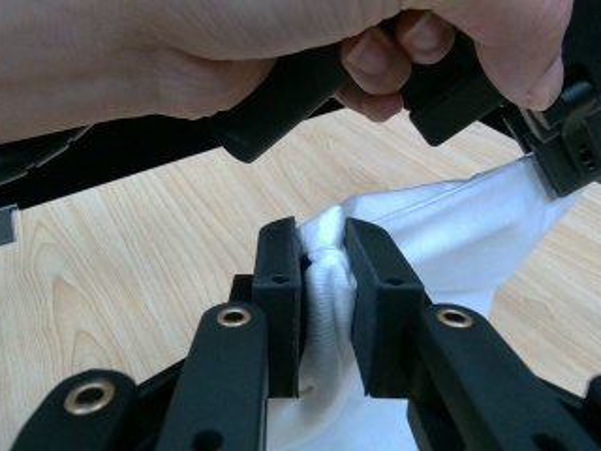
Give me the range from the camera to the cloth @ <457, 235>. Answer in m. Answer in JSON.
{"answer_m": 0.137}
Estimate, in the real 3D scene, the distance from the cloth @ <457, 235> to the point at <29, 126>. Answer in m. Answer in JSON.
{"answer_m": 0.126}
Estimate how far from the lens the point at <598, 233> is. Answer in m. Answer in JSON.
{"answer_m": 0.364}
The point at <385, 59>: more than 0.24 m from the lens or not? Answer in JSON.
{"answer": false}
